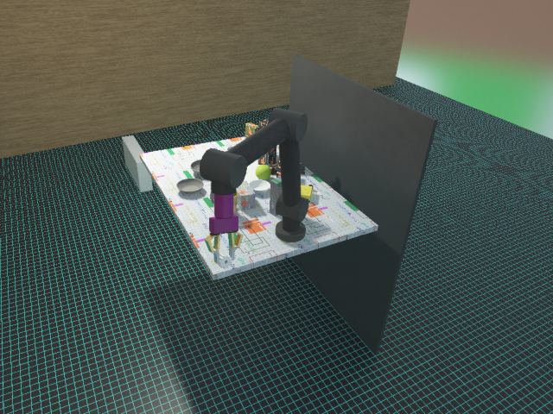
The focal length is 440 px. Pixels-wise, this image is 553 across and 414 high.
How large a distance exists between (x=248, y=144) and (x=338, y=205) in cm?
81.3

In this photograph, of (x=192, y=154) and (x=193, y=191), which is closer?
(x=193, y=191)

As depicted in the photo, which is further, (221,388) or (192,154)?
(192,154)

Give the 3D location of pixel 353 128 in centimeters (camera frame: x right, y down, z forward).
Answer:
(38.0, -38.4, 215.2)

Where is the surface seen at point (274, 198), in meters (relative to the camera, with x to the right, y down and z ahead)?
(-0.009, -0.035, 1.851)

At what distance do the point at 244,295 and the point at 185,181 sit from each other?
1009 mm

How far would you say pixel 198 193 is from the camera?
2.024 m

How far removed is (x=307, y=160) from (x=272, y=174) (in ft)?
1.530

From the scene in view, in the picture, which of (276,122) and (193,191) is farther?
(193,191)

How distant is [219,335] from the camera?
2490 mm

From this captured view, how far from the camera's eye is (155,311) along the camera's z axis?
262.2 cm

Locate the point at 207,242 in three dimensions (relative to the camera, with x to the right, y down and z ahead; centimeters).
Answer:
(-19.7, 10.3, 125.7)

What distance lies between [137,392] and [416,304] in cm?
171.3

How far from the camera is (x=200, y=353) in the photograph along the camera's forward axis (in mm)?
2383

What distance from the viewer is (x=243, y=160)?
4.051ft

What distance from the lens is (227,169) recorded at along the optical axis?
1193 mm

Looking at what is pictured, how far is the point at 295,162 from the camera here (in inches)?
59.94

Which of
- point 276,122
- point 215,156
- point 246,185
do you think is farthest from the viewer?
point 246,185

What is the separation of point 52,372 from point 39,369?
7.3 centimetres

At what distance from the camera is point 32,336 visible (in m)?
2.423

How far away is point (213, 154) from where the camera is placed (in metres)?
1.222

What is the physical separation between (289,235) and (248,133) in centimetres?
79.9

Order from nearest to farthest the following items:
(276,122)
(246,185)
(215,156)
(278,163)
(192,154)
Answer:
1. (215,156)
2. (276,122)
3. (246,185)
4. (278,163)
5. (192,154)
